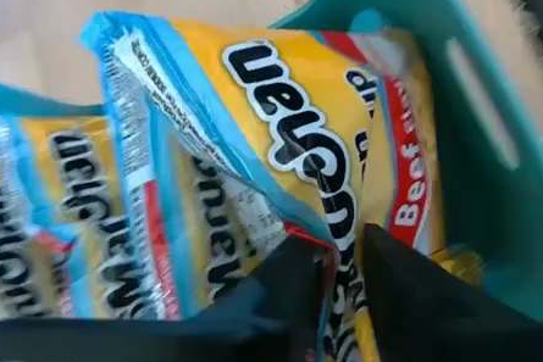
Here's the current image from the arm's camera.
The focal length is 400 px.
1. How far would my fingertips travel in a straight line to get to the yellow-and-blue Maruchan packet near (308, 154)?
~29 mm
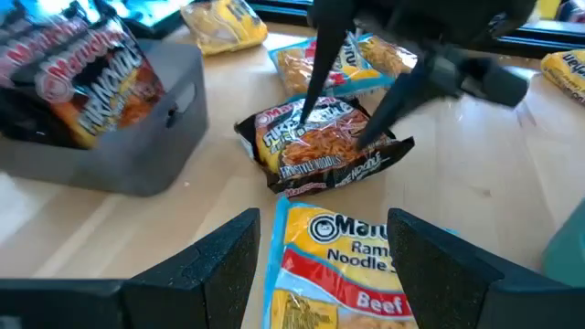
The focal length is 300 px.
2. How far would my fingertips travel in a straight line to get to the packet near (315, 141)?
~157 mm
